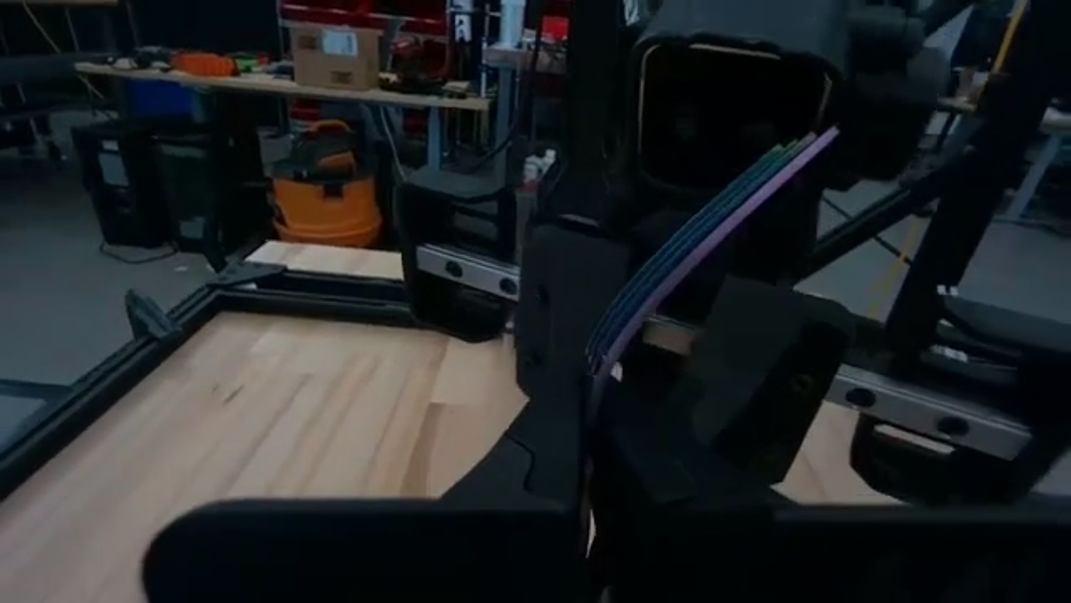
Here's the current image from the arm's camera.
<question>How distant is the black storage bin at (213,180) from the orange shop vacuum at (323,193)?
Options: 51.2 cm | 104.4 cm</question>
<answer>51.2 cm</answer>
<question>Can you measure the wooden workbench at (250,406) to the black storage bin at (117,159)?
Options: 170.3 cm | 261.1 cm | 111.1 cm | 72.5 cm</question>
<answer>261.1 cm</answer>
